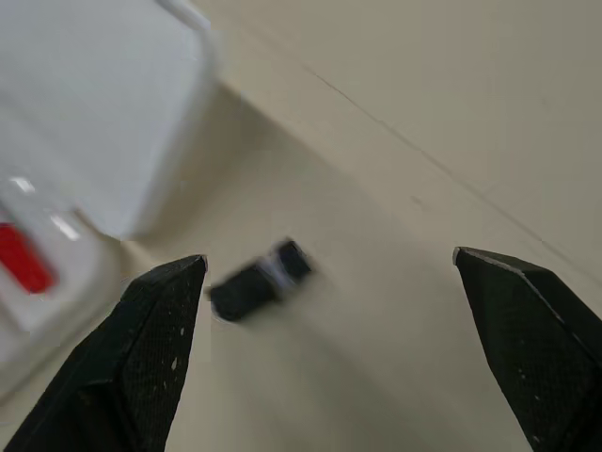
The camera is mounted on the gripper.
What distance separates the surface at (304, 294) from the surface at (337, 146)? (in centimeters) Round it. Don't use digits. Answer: Eight centimetres
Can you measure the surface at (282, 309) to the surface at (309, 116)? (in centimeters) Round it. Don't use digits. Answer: Ten centimetres
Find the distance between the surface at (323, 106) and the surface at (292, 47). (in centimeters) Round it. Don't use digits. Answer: Five centimetres
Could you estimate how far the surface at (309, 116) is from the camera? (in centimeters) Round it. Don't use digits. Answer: Nineteen centimetres
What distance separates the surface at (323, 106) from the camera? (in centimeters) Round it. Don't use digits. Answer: Twenty centimetres
